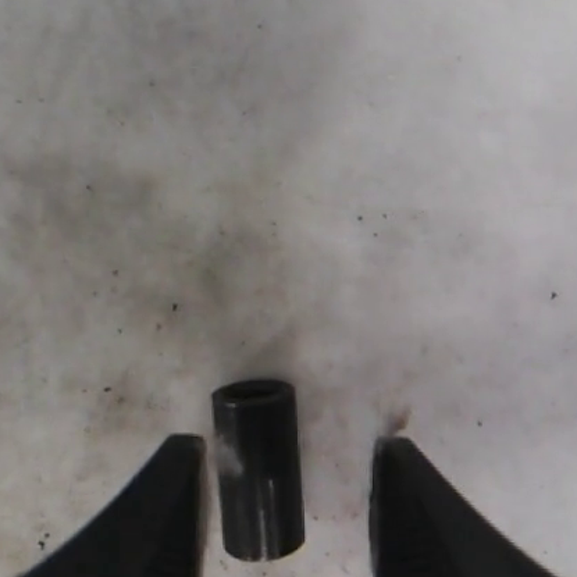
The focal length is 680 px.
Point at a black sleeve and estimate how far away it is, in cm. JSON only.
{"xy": [259, 472], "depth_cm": 14.3}
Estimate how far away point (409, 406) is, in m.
0.16
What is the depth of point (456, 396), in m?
0.16
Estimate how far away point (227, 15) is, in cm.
14.6
